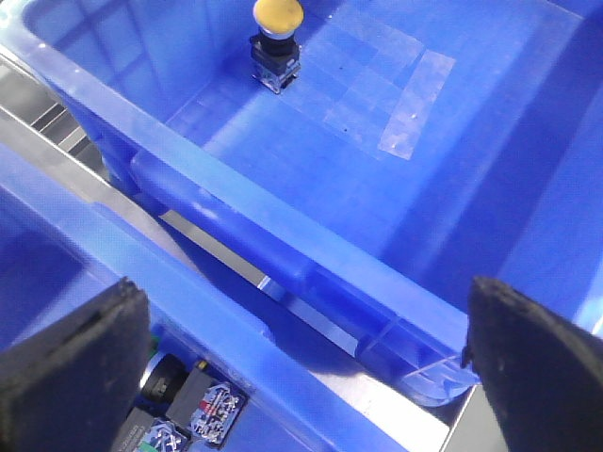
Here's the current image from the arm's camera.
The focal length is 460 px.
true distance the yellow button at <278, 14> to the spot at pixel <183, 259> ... 195 millimetres
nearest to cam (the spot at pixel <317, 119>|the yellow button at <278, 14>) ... The yellow button at <278, 14>
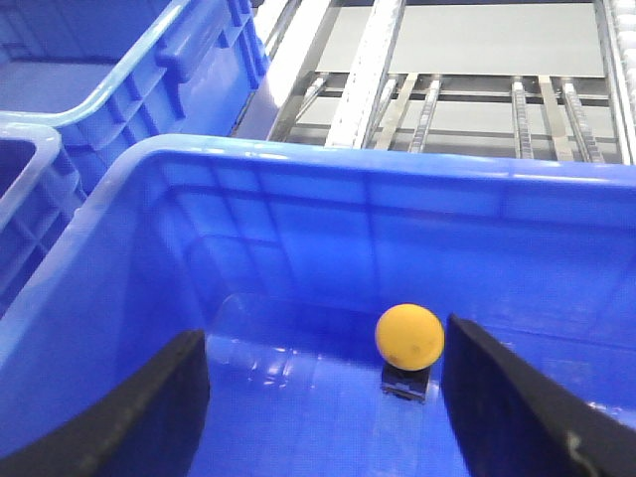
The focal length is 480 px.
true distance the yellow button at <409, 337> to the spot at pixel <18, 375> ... 192 millimetres
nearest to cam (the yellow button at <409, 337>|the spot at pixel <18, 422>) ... The spot at pixel <18, 422>
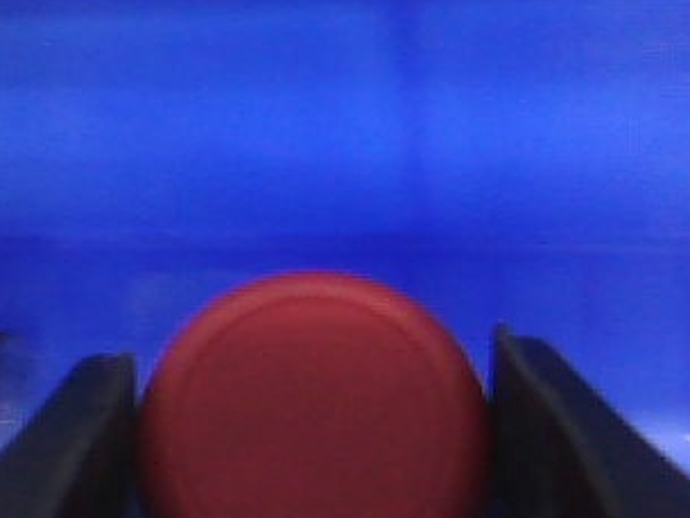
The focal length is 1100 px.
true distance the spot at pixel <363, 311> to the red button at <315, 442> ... 13 millimetres
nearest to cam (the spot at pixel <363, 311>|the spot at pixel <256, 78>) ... The spot at pixel <363, 311>
